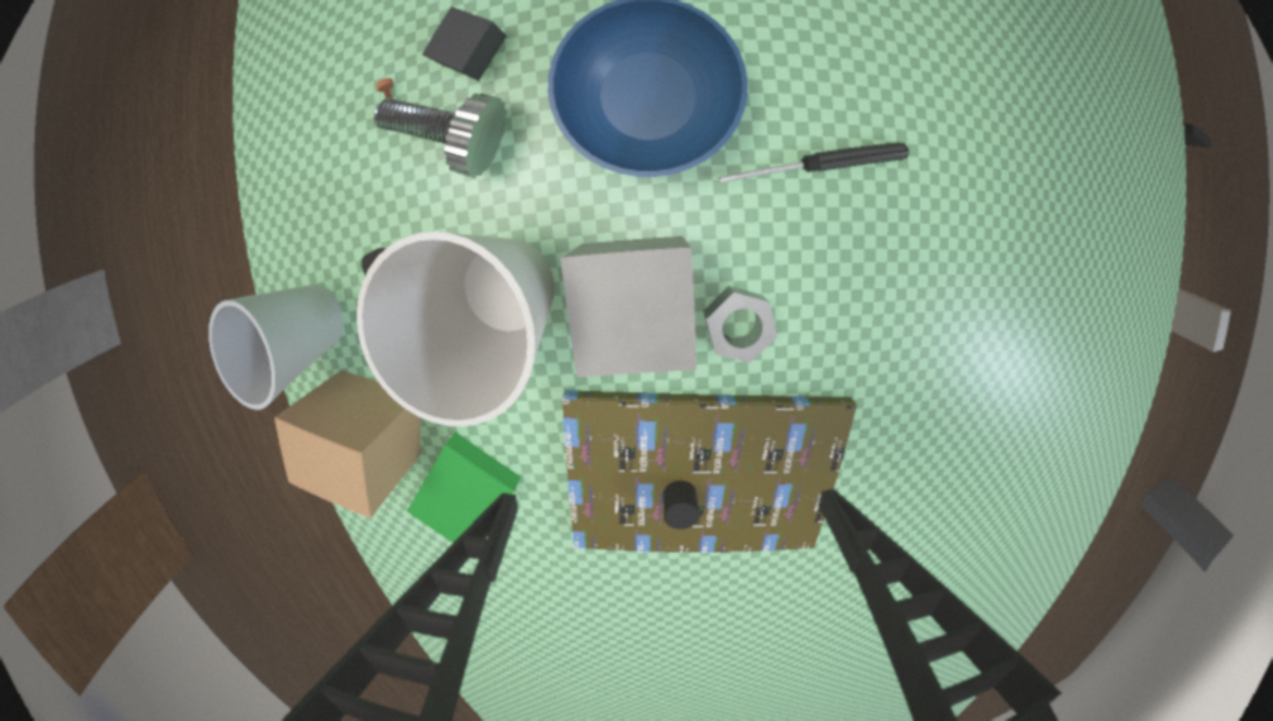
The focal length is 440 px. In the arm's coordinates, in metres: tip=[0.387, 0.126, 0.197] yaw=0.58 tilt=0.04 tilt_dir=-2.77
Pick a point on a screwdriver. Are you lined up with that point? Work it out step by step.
Screwdriver: pixel (835, 159)
Spot straight below the gripper: (665, 363)
Gap right in the image ≈ 0.099 m
Gap up in the image ≈ 0.110 m
Image right, in the arm's axes = (cos(yaw), sin(yaw)) = (cos(0.58), sin(0.58)) = (0.836, 0.548)
Image up, in the arm's axes = (-sin(yaw), cos(yaw)) = (-0.548, 0.836)
Move = gap right * image right + gap up * image up = 0.099 * (0.836, 0.548) + 0.110 * (-0.548, 0.836) = (0.022, 0.146) m
New position = tip + move = (0.387, 0.126) + (0.022, 0.146) = (0.409, 0.272) m
Distance to move = sqrt(0.022^2 + 0.146^2) = 0.148 m
Lined up (within 0.02 m)? 0.148 >= 0.02, so no
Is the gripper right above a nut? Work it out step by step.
Nut: pixel (749, 340)
Spot straight below the gripper: (665, 363)
Gap right in the image ≈ 0.053 m
Gap up in the image ≈ -0.003 m
Image right, in the arm's axes = (cos(yaw), sin(yaw)) = (cos(0.58), sin(0.58)) = (0.836, 0.548)
Image up, in the arm's axes = (-sin(yaw), cos(yaw)) = (-0.548, 0.836)
Move = gap right * image right + gap up * image up = 0.053 * (0.836, 0.548) + (-0.003) * (-0.548, 0.836) = (0.046, 0.027) m
New position = tip + move = (0.387, 0.126) + (0.046, 0.027) = (0.433, 0.153) m
Distance to move = sqrt(0.046^2 + 0.027^2) = 0.053 m
Lined up (within 0.02 m)? 0.053 >= 0.02, so no
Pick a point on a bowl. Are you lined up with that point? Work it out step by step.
Bowl: pixel (647, 87)
Spot straight below the gripper: (665, 363)
Gap right in the image ≈ -0.010 m
Gap up in the image ≈ 0.145 m
Image right, in the arm's axes = (cos(yaw), sin(yaw)) = (cos(0.58), sin(0.58)) = (0.836, 0.548)
Image up, in the arm's axes = (-sin(yaw), cos(yaw)) = (-0.548, 0.836)
Move = gap right * image right + gap up * image up = -0.010 * (0.836, 0.548) + 0.145 * (-0.548, 0.836) = (-0.088, 0.116) m
New position = tip + move = (0.387, 0.126) + (-0.088, 0.116) = (0.299, 0.242) m
Distance to move = sqrt((-0.088)^2 + 0.116^2) = 0.146 m
Lined up (within 0.02 m)? 0.146 >= 0.02, so no
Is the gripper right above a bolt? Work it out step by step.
Bolt: pixel (464, 137)
Spot straight below the gripper: (665, 363)
Gap right in the image ≈ -0.102 m
Gap up in the image ≈ 0.115 m
Image right, in the arm's axes = (cos(yaw), sin(yaw)) = (cos(0.58), sin(0.58)) = (0.836, 0.548)
Image up, in the arm's axes = (-sin(yaw), cos(yaw)) = (-0.548, 0.836)
Move = gap right * image right + gap up * image up = -0.102 * (0.836, 0.548) + 0.115 * (-0.548, 0.836) = (-0.148, 0.040) m
New position = tip + move = (0.387, 0.126) + (-0.148, 0.040) = (0.239, 0.166) m
Distance to move = sqrt((-0.148)^2 + 0.040^2) = 0.153 m
Lined up (within 0.02 m)? 0.153 >= 0.02, so no
